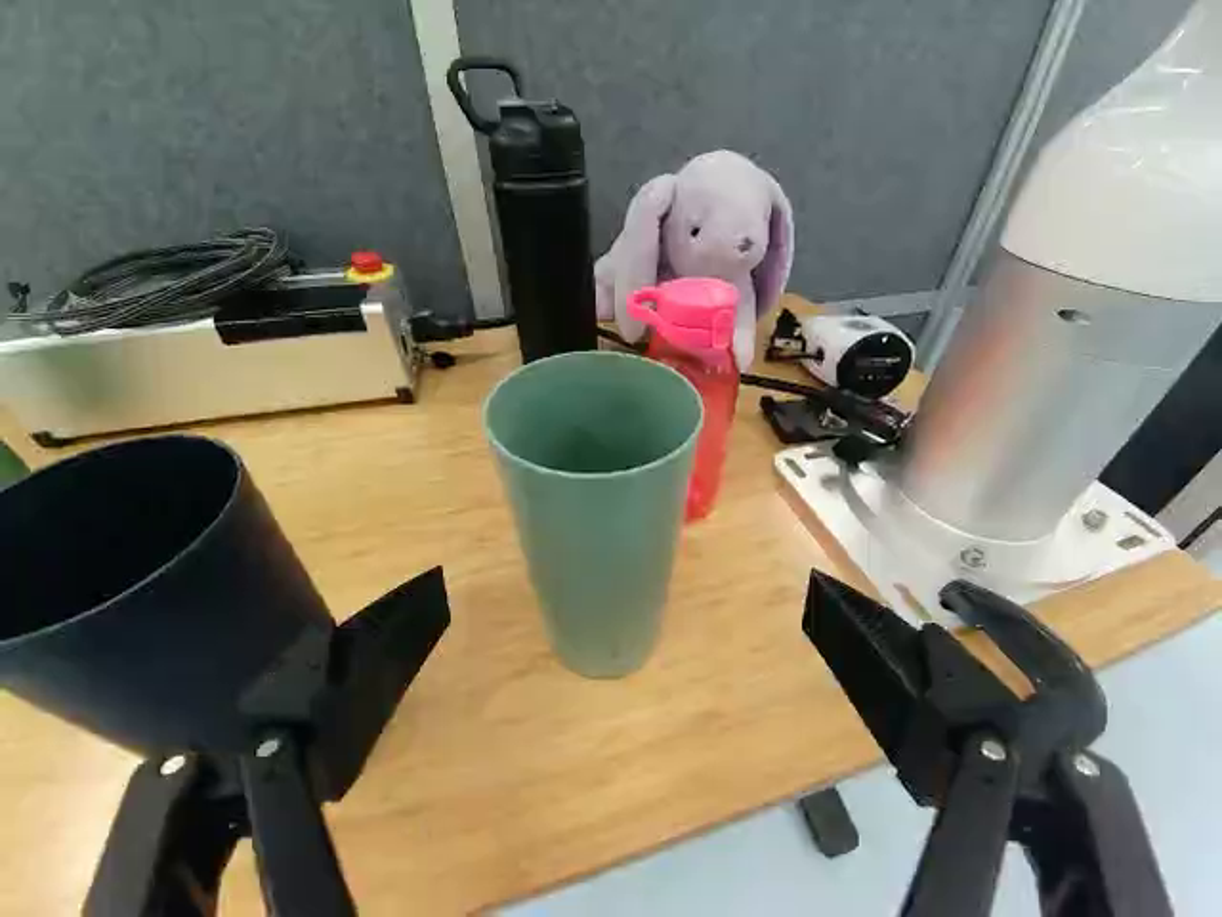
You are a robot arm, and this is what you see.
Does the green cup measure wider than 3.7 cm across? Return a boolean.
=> True
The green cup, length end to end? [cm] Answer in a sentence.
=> In real life, the green cup is about 15.1 cm long.
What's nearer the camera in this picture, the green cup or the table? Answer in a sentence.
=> In this photo, of the green cup and the table, the one closer to the camera is the green cup.
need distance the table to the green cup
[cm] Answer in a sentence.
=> Going straight from the table to the green cup covers 15.4 cm.
